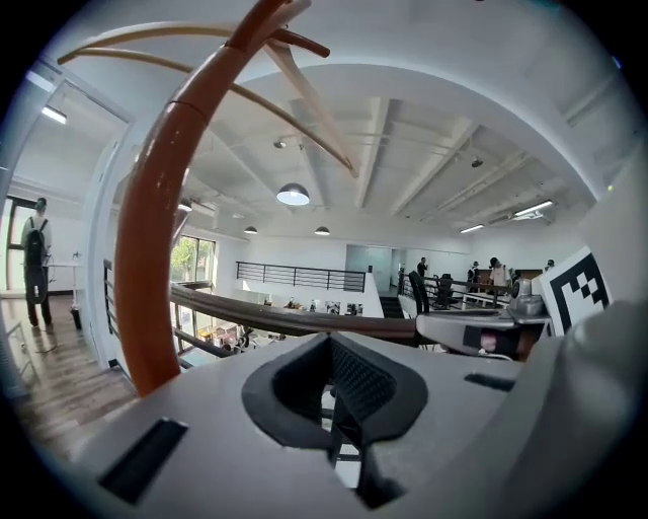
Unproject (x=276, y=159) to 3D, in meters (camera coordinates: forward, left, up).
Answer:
(3.059, 1.100, 2.256)

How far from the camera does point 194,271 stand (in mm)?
4450

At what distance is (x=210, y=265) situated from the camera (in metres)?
5.04

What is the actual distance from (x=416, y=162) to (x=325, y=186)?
8.326 feet

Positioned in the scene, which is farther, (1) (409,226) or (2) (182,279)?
(1) (409,226)

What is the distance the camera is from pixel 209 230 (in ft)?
14.13

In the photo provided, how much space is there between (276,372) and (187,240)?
20.113 feet

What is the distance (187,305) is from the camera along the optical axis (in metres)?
0.52

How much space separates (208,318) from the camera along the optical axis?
15.284 feet

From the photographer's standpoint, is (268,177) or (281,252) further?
(281,252)

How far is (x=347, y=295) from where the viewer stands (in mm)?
5554

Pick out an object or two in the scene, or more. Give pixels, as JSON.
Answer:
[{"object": "person", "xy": [36, 260]}]

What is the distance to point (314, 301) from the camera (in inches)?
232.59

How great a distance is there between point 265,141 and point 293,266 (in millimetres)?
4375

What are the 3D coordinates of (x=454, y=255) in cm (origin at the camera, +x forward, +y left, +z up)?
(516.0, -527.3, 8.9)

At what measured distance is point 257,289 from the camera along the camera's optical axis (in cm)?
597.5

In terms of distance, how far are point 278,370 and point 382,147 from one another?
367.7cm

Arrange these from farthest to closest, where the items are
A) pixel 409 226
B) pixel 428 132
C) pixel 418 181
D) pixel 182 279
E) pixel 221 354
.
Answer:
pixel 409 226
pixel 182 279
pixel 418 181
pixel 428 132
pixel 221 354
